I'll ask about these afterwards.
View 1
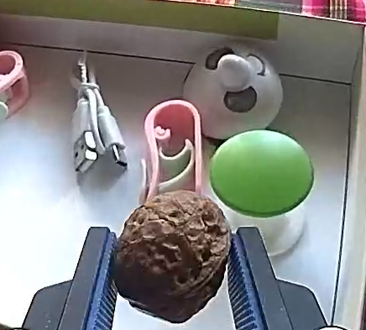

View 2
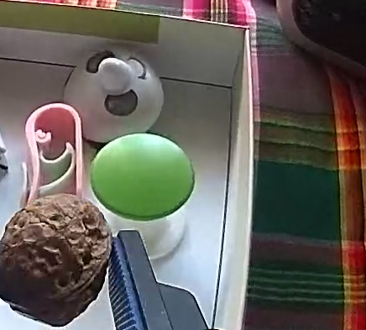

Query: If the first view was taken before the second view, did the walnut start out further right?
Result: Yes.
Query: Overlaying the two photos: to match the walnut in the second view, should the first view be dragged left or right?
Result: Left.
